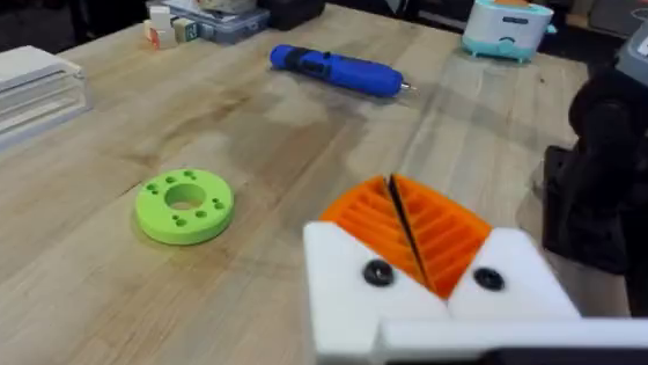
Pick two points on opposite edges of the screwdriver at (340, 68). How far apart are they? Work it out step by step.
Real span ≈ 4.3 cm
Edge pixels: (336, 85), (344, 56)
Apparent span = √((344 − 336)² + (85 − 56)²) = 30 px
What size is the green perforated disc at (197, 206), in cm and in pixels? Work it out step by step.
Real span ≈ 8.6 cm
Edge pixels: (135, 206), (233, 206)
Apparent span = 233 − 135 = 98 px
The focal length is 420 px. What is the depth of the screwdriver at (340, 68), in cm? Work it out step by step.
Distance from the camera = focal length × real span / apparent span = 420 × 4.3 / 30 = 60.2 cm
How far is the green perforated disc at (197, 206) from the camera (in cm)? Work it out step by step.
Distance from the camera = focal length × real span / apparent span = 420 × 8.6 / 98 = 36.9 cm
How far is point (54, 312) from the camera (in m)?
0.308
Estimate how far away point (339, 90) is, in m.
0.628
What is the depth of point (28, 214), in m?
0.381
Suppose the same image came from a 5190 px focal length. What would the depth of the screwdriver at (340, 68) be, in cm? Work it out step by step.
Distance from the camera = focal length × real span / apparent span = 5190 × 4.3 / 30 = 743.9 cm
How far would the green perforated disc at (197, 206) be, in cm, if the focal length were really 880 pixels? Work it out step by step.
Distance from the camera = focal length × real span / apparent span = 880 × 8.6 / 98 = 77.2 cm
